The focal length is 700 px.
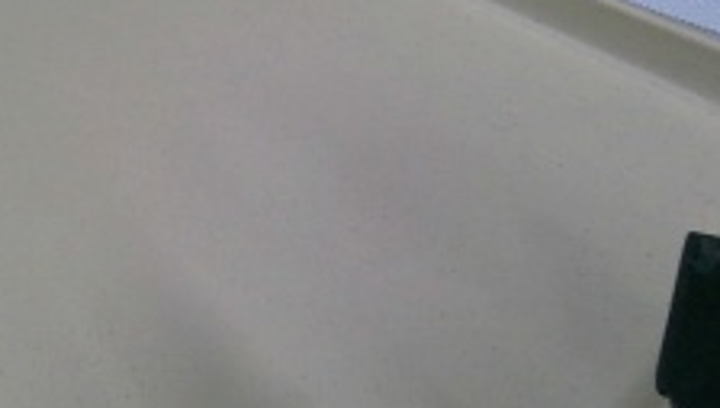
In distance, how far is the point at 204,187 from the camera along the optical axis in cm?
17.5

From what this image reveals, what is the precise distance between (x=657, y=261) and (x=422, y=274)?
0.154ft

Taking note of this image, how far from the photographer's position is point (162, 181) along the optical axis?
177 millimetres

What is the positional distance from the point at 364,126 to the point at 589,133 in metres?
0.05

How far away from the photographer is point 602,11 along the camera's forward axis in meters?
0.18

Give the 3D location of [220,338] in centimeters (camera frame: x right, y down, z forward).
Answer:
(-3.1, 3.0, 15.1)

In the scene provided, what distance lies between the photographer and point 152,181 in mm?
177

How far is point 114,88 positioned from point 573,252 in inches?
5.18

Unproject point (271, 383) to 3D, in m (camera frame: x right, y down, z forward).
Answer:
(-0.019, 0.037, 0.145)

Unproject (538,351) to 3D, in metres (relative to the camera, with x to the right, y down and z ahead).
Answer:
(0.034, 0.029, 0.145)

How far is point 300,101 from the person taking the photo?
18.9cm

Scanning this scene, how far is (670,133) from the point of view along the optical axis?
173 millimetres

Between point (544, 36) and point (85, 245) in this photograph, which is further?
point (544, 36)

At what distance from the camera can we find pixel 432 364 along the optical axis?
0.14 metres

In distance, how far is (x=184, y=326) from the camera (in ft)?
0.50

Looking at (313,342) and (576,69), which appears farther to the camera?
(576,69)

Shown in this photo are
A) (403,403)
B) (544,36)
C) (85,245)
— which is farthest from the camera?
(544,36)

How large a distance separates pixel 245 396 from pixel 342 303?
0.094 ft

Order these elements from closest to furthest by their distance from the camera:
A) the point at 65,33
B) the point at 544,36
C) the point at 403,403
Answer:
1. the point at 403,403
2. the point at 544,36
3. the point at 65,33

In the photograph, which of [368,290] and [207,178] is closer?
[368,290]

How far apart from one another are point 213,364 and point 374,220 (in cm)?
4.9

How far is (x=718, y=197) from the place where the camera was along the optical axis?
0.532 ft

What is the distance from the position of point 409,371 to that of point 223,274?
0.05 meters
